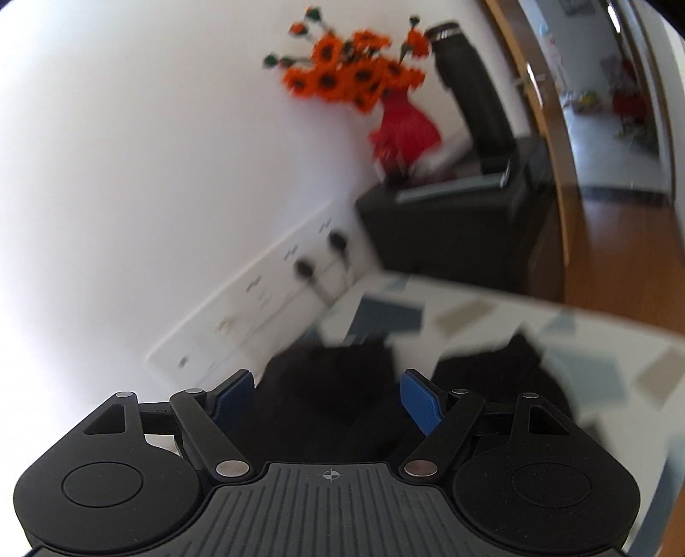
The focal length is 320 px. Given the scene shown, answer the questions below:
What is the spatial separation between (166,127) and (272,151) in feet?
0.539

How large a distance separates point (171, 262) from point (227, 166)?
0.511 ft

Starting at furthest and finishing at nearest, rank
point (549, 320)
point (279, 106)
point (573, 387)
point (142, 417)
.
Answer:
point (279, 106) → point (549, 320) → point (573, 387) → point (142, 417)

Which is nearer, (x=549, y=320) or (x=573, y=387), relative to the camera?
(x=573, y=387)

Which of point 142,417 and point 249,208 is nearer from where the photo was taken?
point 142,417

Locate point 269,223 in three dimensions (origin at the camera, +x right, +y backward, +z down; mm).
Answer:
(-86, -464, -112)

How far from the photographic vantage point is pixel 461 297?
44.4cm

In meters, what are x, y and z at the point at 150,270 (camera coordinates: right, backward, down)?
(-0.240, -0.384, -0.038)

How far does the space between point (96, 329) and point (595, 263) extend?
1.797m

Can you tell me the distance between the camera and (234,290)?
0.451 meters

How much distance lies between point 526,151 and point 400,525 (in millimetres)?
488

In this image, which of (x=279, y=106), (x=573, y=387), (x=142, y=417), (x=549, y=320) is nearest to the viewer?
(x=142, y=417)

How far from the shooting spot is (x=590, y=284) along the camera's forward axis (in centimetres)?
107.0

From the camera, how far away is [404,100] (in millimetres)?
411

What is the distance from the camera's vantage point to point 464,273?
1.326ft

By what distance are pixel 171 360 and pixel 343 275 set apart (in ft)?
1.017

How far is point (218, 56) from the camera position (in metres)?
0.356

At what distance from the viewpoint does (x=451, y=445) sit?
6.3 cm

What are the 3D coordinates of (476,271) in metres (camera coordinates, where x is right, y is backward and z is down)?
(0.196, -0.387, -0.036)

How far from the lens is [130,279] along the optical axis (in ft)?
1.217

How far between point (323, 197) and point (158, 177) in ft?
0.850

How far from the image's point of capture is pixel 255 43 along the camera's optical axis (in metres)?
0.377

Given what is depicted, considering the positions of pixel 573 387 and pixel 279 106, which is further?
pixel 279 106
